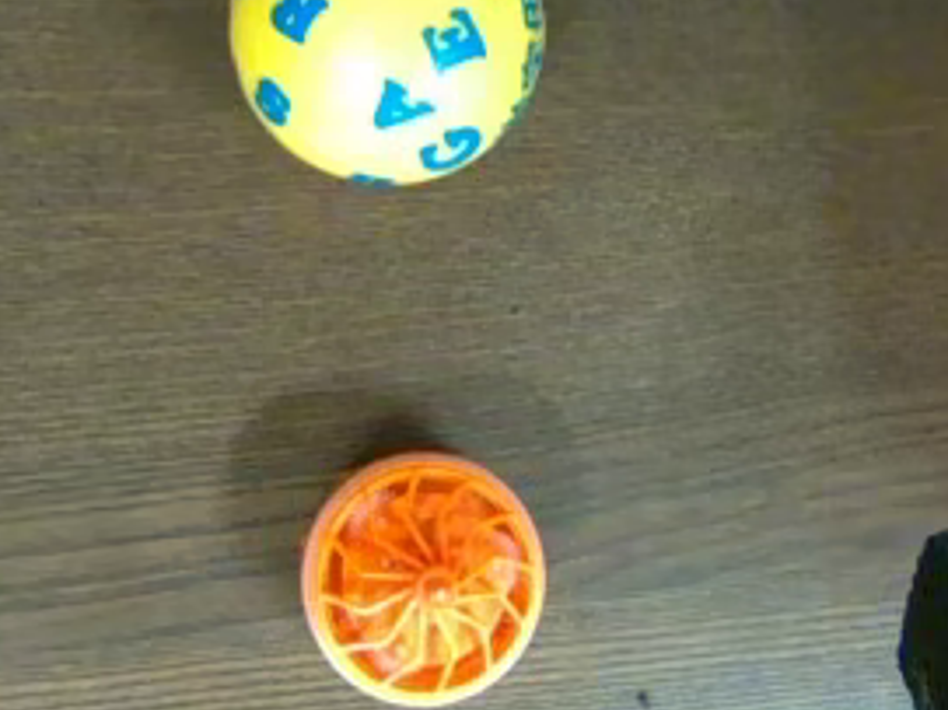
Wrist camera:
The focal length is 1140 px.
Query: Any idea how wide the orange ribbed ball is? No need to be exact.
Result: Probably around 51 mm.
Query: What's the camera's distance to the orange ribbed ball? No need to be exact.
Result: Around 235 mm.
